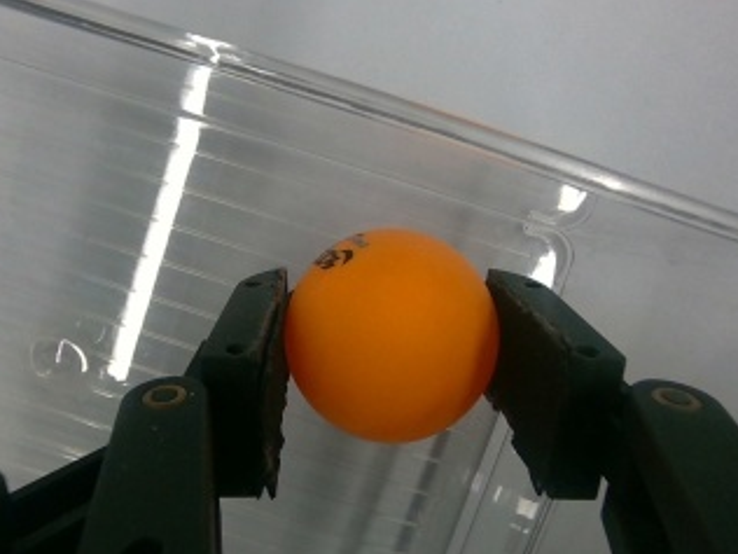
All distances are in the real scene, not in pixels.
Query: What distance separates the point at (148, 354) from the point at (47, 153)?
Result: Approximately 6.4 centimetres.
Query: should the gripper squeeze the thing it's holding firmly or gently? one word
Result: Gently
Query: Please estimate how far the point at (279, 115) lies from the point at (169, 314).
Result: 6.5 centimetres or so.
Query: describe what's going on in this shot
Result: A dark two-jaw gripper is holding a ball between its fingers. Below it is a clear plastic container with ridges and bright reflections, on a plain pale grey surface.
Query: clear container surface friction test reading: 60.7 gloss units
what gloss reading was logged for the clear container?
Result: The clear container's logged reading is 60.7 gloss units.
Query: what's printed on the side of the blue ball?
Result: The ball is orange, with a small dark marking.
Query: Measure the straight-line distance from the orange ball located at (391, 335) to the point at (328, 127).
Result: 8.3 centimetres
